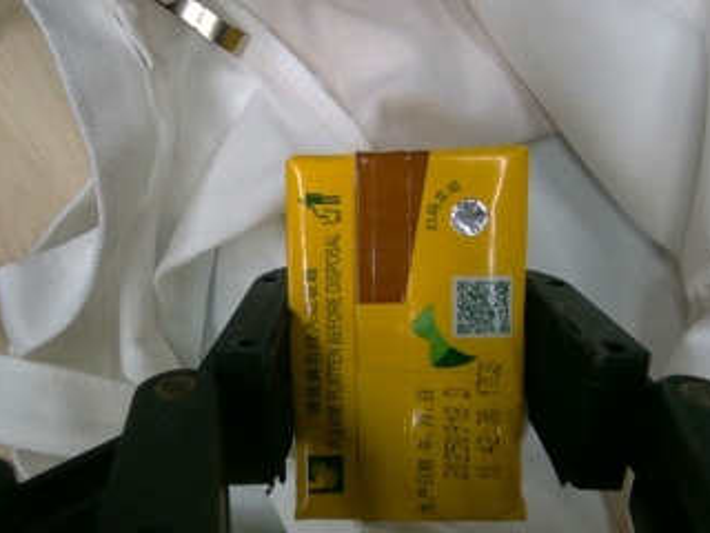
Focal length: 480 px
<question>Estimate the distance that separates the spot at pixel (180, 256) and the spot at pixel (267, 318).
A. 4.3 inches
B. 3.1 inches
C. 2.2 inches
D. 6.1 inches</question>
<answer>B. 3.1 inches</answer>
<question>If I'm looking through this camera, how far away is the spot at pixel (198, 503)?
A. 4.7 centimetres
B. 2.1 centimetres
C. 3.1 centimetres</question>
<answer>A. 4.7 centimetres</answer>
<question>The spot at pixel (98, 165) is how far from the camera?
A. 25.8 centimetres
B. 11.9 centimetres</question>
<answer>B. 11.9 centimetres</answer>
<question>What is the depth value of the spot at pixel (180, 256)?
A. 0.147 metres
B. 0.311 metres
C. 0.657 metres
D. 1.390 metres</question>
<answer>A. 0.147 metres</answer>
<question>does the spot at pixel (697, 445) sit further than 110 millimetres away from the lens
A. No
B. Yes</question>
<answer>A. No</answer>
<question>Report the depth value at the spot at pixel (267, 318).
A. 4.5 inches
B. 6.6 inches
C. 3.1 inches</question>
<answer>C. 3.1 inches</answer>
